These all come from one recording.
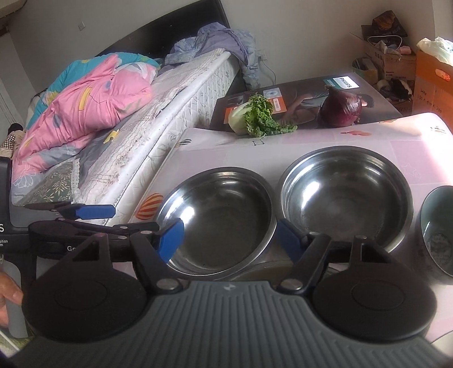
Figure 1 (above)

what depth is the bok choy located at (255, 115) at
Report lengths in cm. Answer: 46.9
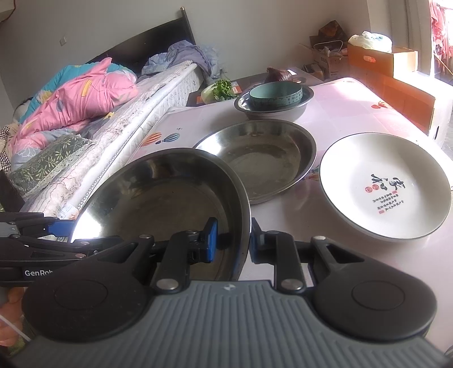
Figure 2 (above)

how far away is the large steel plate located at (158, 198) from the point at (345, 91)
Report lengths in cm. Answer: 52.0
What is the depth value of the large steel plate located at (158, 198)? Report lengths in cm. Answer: 19.8
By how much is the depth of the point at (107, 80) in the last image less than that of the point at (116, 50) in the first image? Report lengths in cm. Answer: 69.4
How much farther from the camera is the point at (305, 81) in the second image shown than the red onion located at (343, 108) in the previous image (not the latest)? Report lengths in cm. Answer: 34.2
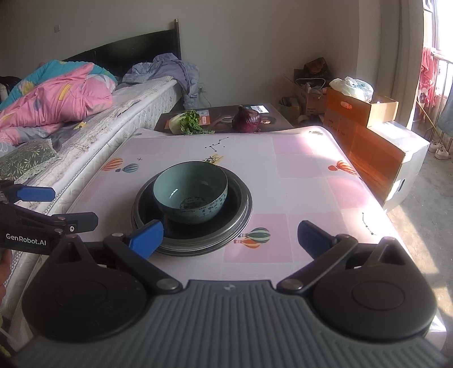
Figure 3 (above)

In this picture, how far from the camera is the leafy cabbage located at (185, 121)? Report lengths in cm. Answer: 69.4
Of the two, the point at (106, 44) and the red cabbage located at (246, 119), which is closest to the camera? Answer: red cabbage located at (246, 119)
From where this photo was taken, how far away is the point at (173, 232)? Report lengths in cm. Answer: 29.8
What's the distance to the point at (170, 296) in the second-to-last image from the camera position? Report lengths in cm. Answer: 5.0
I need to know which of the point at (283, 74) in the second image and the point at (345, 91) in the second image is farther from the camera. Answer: point at (283, 74) in the second image
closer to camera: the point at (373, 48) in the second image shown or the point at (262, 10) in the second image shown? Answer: point at (373, 48) in the second image shown
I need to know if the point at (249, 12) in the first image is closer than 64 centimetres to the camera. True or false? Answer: false
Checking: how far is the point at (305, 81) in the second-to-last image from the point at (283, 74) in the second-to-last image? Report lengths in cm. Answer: 16.3
